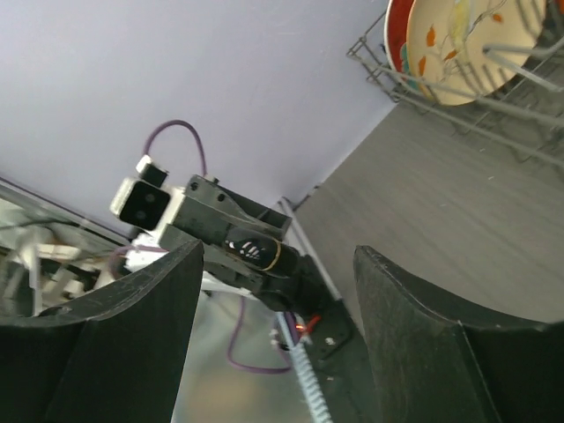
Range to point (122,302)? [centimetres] 8.1 cm
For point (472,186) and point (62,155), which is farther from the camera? Point (62,155)
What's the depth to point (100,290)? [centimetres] 9.1 cm
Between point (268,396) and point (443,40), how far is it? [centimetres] 61.1 cm
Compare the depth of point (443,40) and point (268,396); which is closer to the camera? Point (443,40)
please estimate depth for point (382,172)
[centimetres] 64.3 cm
